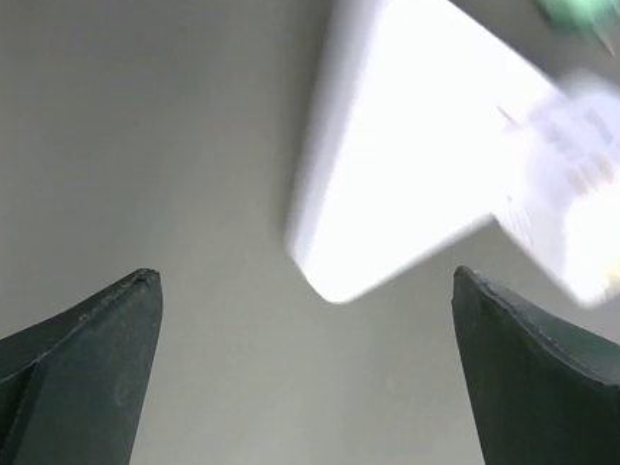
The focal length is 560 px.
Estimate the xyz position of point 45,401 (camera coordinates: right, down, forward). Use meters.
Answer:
(-0.040, 0.026, 0.085)

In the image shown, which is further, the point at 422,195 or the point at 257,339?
the point at 257,339

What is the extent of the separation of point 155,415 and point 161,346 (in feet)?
0.14

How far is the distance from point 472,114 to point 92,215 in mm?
166

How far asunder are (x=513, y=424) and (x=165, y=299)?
7.61 inches

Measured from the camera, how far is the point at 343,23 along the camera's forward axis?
9.33 inches

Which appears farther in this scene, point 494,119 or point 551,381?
point 494,119

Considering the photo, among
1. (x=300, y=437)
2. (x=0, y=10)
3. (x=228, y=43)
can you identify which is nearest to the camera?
(x=0, y=10)

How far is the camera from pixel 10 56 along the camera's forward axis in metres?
0.20

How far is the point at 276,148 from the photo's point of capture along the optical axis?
252 millimetres

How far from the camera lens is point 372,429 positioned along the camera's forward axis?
348 millimetres

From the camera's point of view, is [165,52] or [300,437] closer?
[165,52]

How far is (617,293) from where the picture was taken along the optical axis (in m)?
0.36

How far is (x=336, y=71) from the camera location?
9.61 inches

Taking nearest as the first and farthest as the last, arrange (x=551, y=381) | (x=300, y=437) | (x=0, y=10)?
1. (x=551, y=381)
2. (x=0, y=10)
3. (x=300, y=437)

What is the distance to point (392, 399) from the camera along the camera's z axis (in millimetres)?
342

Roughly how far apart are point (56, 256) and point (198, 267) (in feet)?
0.21

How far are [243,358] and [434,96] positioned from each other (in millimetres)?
164

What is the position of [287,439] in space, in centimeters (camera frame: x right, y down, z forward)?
(-1.3, 12.0, 33.0)

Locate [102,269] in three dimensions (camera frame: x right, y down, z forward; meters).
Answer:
(-0.094, 0.016, 0.252)

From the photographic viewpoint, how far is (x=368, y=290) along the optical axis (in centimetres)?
30.2

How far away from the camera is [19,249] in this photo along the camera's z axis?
9.31 inches

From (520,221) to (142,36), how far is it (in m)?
0.17
